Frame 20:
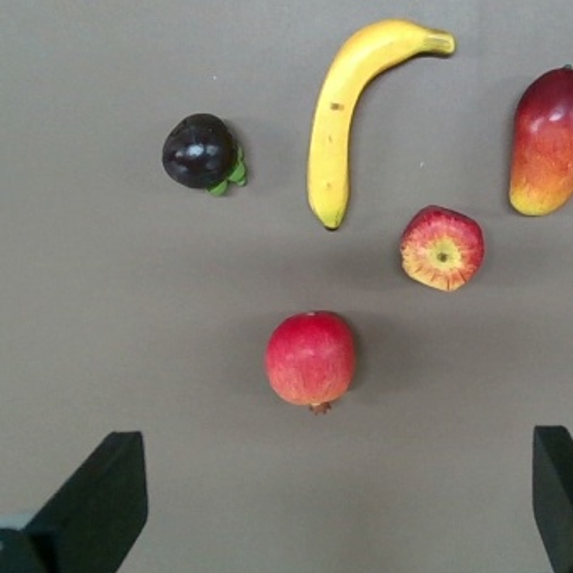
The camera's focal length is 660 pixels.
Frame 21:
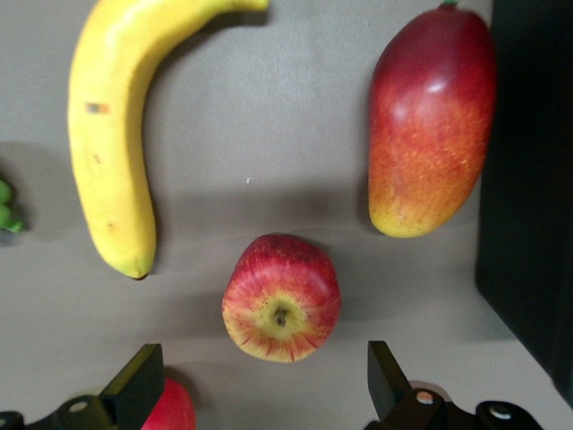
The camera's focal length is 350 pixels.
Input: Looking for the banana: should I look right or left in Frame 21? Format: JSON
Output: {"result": "left"}
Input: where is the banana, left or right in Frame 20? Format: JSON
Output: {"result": "right"}
